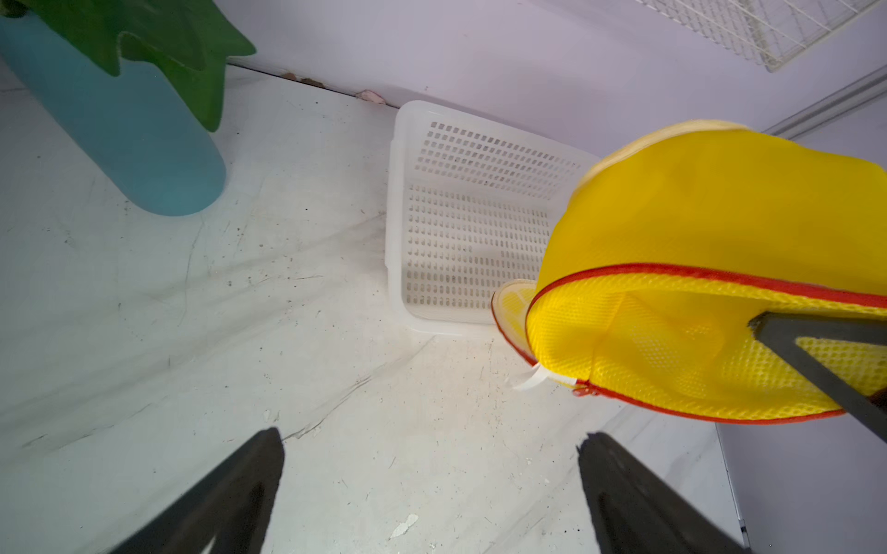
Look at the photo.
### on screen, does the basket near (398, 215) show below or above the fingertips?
above

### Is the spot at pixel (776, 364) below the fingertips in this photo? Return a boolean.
false

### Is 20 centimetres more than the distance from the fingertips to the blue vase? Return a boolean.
false

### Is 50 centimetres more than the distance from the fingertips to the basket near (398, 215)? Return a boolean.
true

